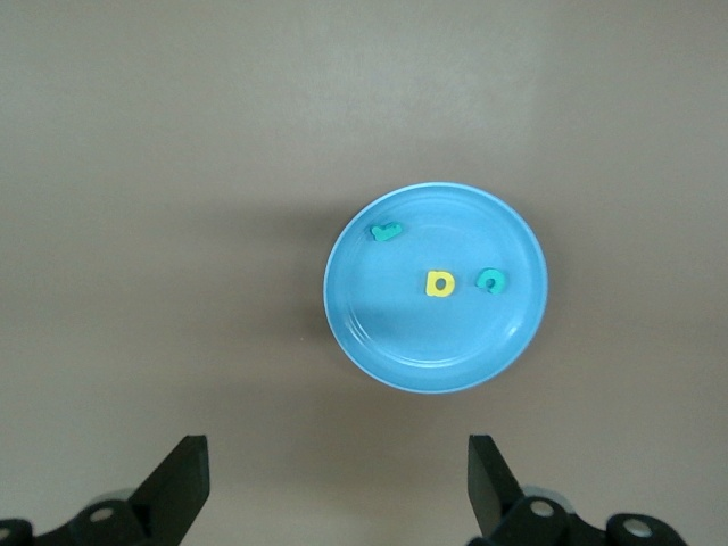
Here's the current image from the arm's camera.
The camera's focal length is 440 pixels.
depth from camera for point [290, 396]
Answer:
44.0 cm
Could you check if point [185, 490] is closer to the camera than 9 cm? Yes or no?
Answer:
no
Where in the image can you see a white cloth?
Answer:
I can't answer that: there isn't a white cloth in the photo.
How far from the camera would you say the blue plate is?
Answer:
41.9 cm
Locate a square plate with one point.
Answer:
This image doesn't seem to have a square plate in it.
